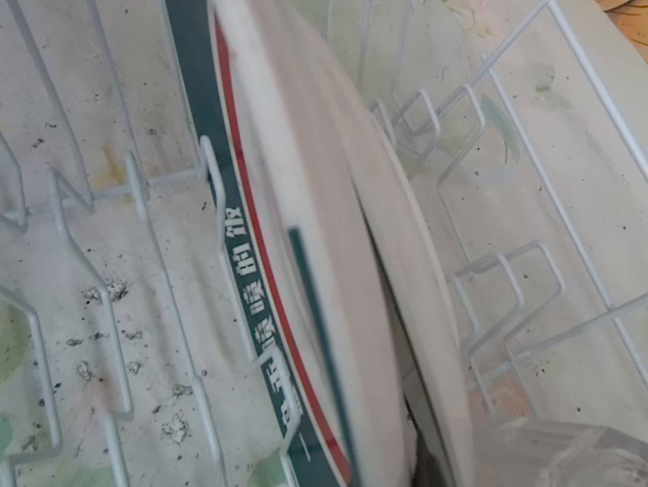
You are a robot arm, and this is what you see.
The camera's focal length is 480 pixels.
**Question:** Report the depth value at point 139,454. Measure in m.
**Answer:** 0.231 metres.

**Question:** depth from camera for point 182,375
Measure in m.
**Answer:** 0.245 metres.

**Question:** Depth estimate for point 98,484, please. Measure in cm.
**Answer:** 22.6 centimetres.

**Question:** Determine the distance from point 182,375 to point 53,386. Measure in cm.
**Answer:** 5.3 centimetres.

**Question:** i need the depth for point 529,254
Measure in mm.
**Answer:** 302 millimetres.

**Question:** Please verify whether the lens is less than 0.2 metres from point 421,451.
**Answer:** Yes.

